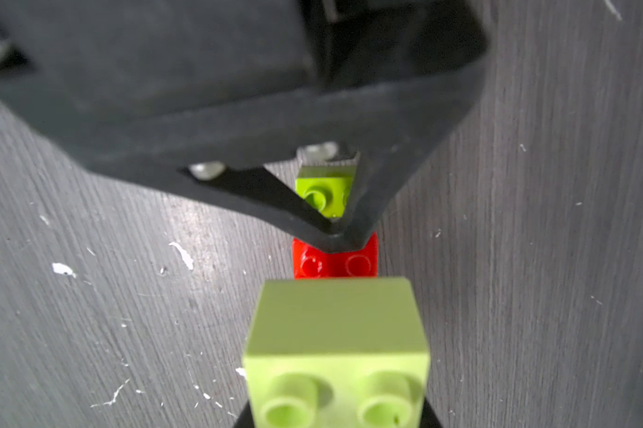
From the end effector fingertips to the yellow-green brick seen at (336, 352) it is 1.7 inches.
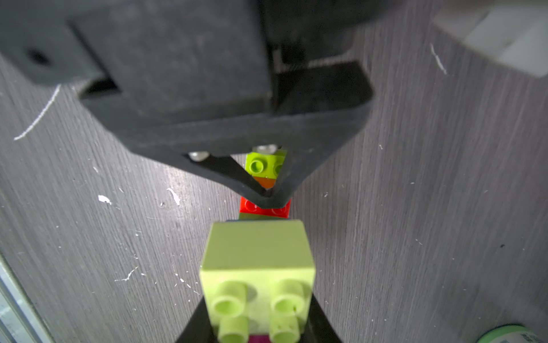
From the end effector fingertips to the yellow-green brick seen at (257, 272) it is 1.9 inches.
